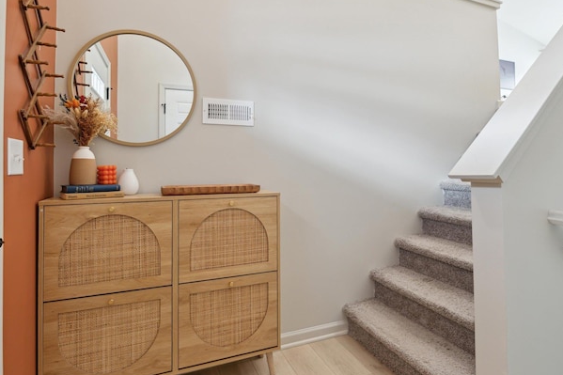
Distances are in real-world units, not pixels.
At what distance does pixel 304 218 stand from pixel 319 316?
0.66 m

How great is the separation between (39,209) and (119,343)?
2.15 ft

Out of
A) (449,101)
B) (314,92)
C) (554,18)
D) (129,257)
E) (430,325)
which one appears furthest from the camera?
(554,18)

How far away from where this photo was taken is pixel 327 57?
2.15 meters

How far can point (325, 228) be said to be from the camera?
2129mm

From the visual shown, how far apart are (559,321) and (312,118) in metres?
1.57

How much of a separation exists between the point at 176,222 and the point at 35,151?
0.62m

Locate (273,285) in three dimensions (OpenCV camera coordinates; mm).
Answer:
(-44, 509, 1650)

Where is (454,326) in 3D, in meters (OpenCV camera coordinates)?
(0.88, 0.71, 1.61)

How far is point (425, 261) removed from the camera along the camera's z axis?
210cm

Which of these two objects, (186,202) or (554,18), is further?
(554,18)

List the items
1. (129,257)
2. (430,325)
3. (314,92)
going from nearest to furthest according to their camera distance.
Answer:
(129,257)
(430,325)
(314,92)

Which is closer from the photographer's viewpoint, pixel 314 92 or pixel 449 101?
pixel 314 92

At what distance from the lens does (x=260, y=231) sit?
1.63 meters

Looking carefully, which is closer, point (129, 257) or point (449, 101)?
point (129, 257)

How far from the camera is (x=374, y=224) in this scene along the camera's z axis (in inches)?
90.3

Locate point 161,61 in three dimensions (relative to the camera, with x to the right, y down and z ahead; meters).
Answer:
(-0.65, -0.68, 1.73)

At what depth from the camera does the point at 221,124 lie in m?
1.86

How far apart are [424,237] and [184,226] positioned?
5.72 ft

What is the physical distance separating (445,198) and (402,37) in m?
1.31

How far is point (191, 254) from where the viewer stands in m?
1.50

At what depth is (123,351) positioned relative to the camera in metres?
1.38

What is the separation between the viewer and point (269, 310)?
5.37 feet
